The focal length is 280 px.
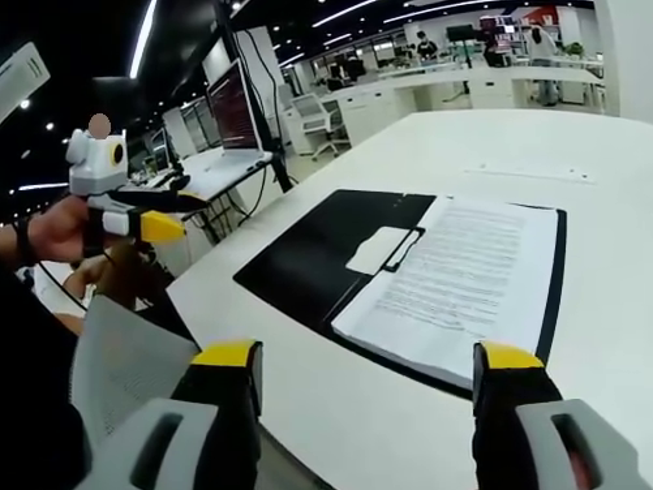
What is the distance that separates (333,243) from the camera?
1.538 ft

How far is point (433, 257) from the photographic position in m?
0.338

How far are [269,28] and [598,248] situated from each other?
19.312 ft

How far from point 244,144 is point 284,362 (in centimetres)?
56.6

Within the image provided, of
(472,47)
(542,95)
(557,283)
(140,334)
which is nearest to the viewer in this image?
(557,283)

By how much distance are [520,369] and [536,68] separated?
330.8 centimetres

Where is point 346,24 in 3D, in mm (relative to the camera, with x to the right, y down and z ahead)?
(244, -4582, 4382)

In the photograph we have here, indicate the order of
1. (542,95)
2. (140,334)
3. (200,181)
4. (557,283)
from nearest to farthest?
1. (557,283)
2. (140,334)
3. (200,181)
4. (542,95)

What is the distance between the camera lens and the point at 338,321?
0.313 m

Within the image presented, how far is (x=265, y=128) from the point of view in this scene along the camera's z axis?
723 millimetres

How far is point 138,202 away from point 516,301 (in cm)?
45.7

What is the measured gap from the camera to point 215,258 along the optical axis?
23.15 inches

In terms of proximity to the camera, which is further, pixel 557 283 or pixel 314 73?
pixel 314 73

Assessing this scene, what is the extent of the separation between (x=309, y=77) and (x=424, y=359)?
579.2cm

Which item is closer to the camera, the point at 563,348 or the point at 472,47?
the point at 563,348

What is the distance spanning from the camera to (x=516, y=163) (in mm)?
463

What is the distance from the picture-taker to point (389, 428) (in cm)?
20.0

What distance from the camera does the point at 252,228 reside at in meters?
0.645

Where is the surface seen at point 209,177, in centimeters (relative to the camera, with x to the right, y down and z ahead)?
(-33.2, -18.0, 70.6)

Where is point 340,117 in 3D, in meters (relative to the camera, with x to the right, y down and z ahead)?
(0.150, -1.589, 3.195)

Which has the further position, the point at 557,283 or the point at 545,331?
the point at 557,283

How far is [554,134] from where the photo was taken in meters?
0.513

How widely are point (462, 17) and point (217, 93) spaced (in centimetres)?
650.3
